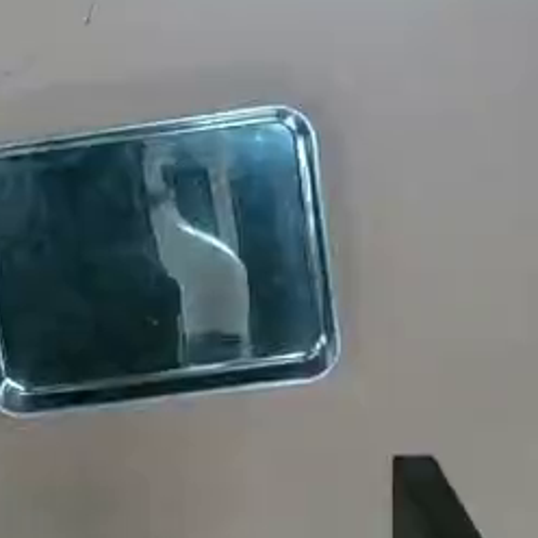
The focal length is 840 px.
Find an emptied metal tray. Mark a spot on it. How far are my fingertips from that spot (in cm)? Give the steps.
Where the fingertips would meet: at (152, 463), depth ~ 15.6 cm
Emptied metal tray: at (144, 261), depth ~ 61.4 cm
Ahead = object depth - fingertip depth = 61.4 - 15.6 = 45.8 cm
Right of the fingertips ~ -3.1 cm
Down from the fingertips ~ 1.3 cm
Total distance = sqrt(ahead**2 + right**2 + down**2) = sqrt(45.8**2 + (-3.1)**2 + 1.3**2) = 45.9 cm
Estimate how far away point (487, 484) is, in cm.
64.3
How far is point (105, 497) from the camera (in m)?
0.651
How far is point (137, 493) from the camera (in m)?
0.650
